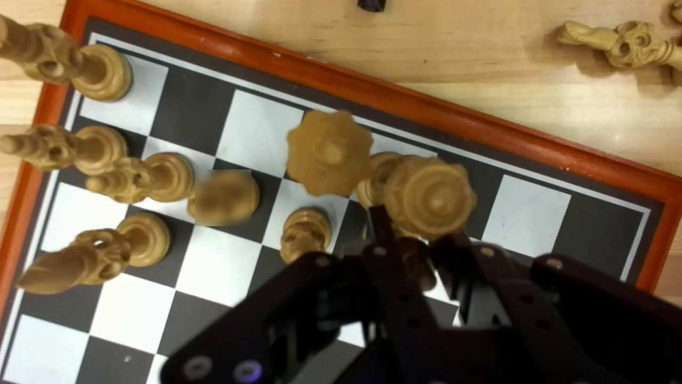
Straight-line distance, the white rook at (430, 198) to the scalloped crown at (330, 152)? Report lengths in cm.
Approx. 4.5 centimetres.
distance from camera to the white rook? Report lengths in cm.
Approx. 12.6 centimetres.
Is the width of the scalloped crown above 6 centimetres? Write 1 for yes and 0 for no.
0
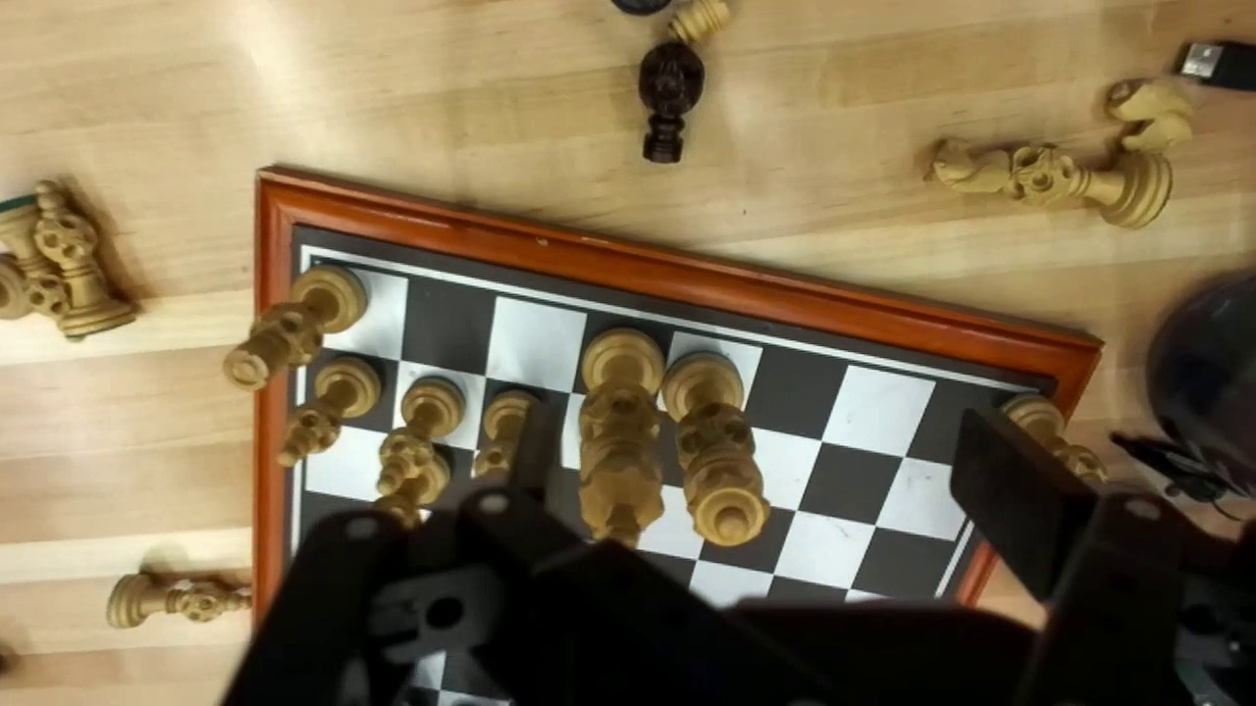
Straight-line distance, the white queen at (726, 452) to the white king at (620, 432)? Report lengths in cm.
Approx. 3.7 centimetres.
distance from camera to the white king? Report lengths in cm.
Approx. 24.7 centimetres.
